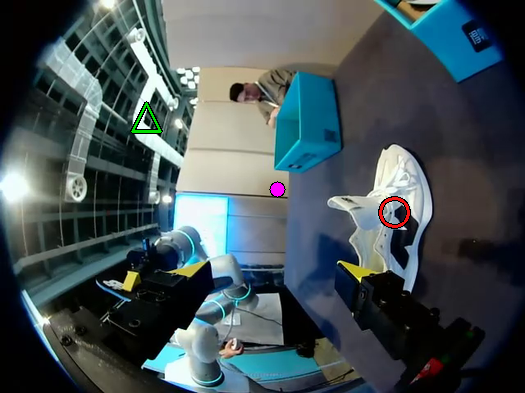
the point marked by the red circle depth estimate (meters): 0.21
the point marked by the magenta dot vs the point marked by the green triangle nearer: point marked by the magenta dot
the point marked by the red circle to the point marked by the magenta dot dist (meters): 2.02
